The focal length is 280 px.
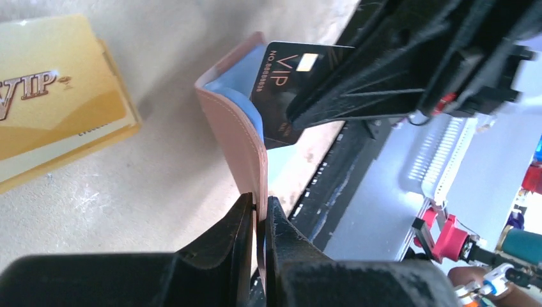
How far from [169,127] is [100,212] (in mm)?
76

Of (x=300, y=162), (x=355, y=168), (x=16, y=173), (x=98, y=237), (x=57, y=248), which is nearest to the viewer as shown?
(x=16, y=173)

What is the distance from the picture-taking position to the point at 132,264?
0.033 m

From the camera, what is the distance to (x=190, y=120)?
0.219 m

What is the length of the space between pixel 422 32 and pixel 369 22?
0.029 metres

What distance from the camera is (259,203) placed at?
11.7 centimetres

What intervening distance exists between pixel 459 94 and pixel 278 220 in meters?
0.128

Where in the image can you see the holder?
(240, 134)

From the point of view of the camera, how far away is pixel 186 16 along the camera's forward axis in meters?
0.194

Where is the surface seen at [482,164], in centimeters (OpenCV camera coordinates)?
(172.5, 7.3, 226.4)

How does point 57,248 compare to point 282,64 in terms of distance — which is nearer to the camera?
point 282,64

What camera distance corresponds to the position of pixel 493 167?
2.212 metres

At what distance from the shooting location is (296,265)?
0.033m

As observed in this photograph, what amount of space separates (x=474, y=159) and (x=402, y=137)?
228.6cm

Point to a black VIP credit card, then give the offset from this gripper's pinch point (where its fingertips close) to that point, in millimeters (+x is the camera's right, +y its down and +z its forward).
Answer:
(284, 90), offset (13, -61, 8)

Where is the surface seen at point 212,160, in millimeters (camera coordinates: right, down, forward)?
(-56, 4, 244)

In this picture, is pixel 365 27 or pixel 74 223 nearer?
pixel 365 27

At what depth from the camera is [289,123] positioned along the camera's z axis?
7.08 inches

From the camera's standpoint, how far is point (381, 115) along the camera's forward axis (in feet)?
0.577
